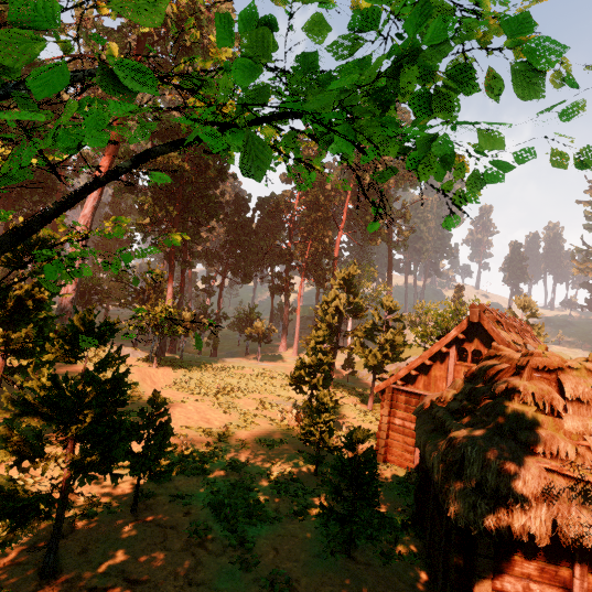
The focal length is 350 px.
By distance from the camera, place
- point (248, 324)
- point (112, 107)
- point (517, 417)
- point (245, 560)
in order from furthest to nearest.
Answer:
point (248, 324)
point (245, 560)
point (517, 417)
point (112, 107)

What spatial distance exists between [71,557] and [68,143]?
11.1 m

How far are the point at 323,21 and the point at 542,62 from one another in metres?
1.77

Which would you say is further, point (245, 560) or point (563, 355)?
point (563, 355)

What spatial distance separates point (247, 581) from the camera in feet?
30.9

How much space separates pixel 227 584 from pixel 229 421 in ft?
41.4

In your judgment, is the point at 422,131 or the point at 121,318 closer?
the point at 422,131

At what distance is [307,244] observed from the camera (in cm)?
5598

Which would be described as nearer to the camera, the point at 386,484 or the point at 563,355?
the point at 386,484

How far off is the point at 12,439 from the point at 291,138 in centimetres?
891

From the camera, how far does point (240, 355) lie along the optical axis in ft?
171

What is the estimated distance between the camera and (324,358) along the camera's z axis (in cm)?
2251

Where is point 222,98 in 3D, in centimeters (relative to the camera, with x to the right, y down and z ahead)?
(-69, -185, 327)

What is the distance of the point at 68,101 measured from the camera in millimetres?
2003

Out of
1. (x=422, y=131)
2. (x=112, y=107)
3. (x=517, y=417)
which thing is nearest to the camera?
(x=112, y=107)

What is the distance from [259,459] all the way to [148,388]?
13087 millimetres

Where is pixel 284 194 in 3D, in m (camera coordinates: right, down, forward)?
(-1.66, -16.41, 56.30)

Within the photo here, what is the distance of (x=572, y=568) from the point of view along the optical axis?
6.63 meters

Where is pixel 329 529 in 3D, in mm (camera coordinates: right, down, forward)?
(1101, 7542, 11677)

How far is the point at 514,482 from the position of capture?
6550 millimetres

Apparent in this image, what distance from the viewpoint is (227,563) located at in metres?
9.92

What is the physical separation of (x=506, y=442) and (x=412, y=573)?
576 cm

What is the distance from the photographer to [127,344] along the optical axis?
4635 cm
